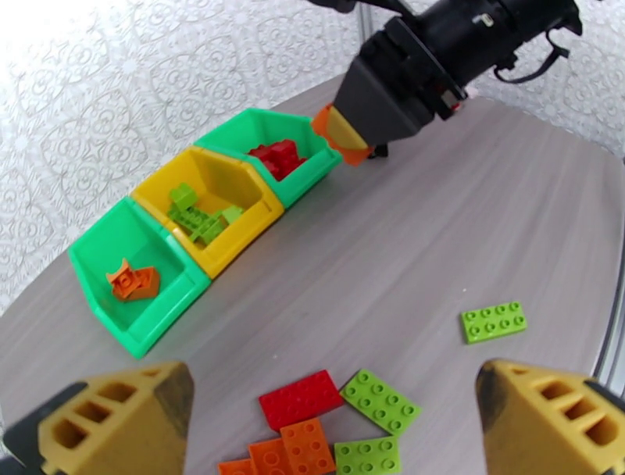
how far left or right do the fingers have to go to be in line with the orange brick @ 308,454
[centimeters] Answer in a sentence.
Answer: The left-right offset of the orange brick @ 308,454 with respect to the end effector is 1.6 cm left.
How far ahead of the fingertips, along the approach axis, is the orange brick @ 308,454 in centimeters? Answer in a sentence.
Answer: The axial distance from the jaws to the orange brick @ 308,454 is 4.1 cm.
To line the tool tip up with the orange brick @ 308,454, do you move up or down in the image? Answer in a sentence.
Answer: Pointing the TCP at the orange brick @ 308,454 means moving it in the image down.
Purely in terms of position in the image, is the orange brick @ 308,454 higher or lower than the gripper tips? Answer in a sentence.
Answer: In the image, the orange brick @ 308,454 appears lower than the gripper tips.
